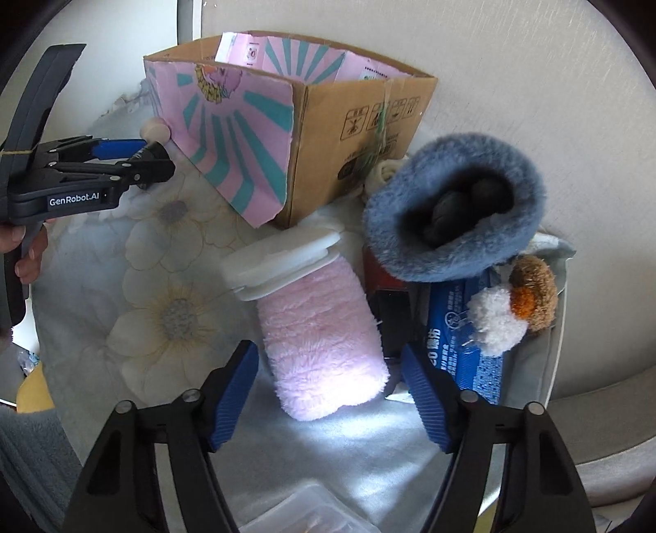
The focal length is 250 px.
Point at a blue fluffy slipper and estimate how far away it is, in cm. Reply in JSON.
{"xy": [465, 204], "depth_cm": 11.4}
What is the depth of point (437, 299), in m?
0.136
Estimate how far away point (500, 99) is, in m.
0.133
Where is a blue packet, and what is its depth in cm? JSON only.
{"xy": [452, 354], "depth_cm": 11.8}
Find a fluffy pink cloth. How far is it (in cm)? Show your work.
Location: (322, 339)
Edges: (269, 358), (374, 321)
Size in pixels = sqrt((374 - 269)**2 + (358 - 321)**2) = 111 px
Actual size ~ 4.9 cm
Distance from the camera = focal length * actual size / size in pixels = 250 * 4.9 / 111 = 11.0 cm
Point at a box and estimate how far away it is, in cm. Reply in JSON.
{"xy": [285, 124], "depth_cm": 9.9}
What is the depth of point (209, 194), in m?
0.171
